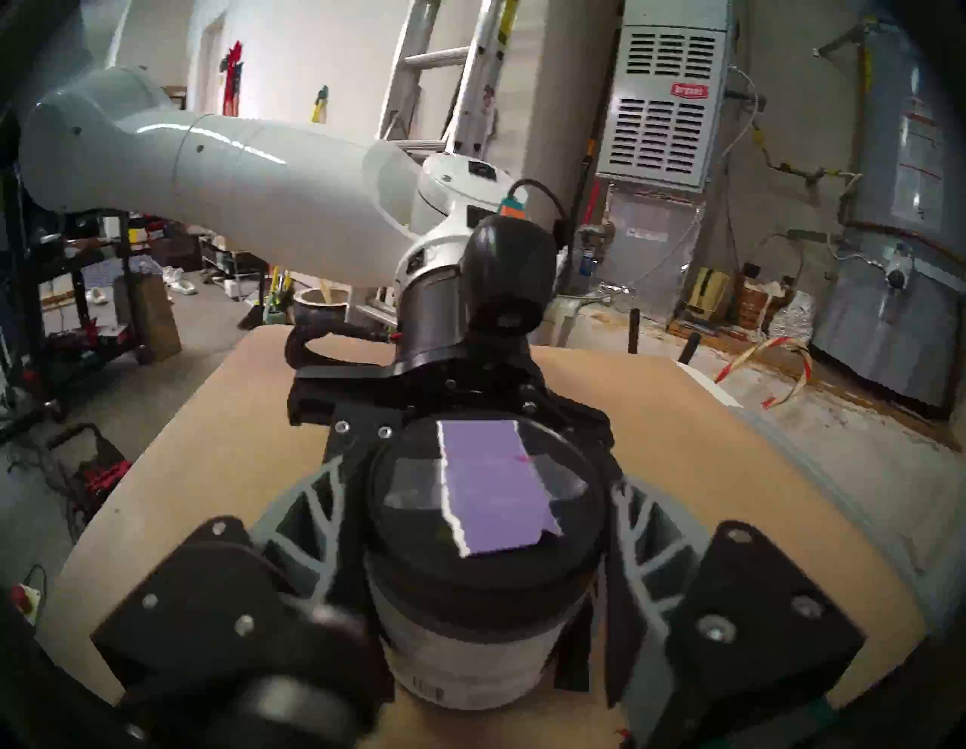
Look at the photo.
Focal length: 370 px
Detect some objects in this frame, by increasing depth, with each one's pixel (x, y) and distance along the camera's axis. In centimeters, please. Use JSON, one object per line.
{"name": "aluminum ladder", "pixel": [482, 60], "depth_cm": 100.7}
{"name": "cardboard box", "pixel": [158, 327], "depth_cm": 165.0}
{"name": "white shoe", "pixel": [172, 276], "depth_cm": 277.2}

